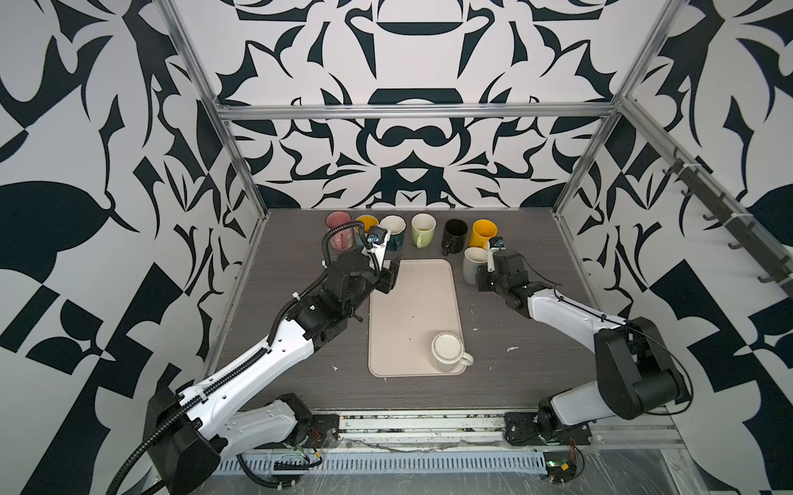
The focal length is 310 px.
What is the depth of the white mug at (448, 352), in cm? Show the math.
Endpoints: (433, 362), (463, 342)
Actual size ≈ 9.3 cm
Apparent size = √((463 - 433)² + (362 - 342)²) = 36 px
Depth = focal length × actual size / apparent size = 310 × 9.3 / 36 = 80.1 cm
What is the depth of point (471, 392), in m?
0.815
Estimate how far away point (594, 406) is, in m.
0.541
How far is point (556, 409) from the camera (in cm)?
64.6
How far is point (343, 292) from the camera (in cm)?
53.5
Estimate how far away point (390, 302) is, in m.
0.970
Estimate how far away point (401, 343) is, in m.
0.885
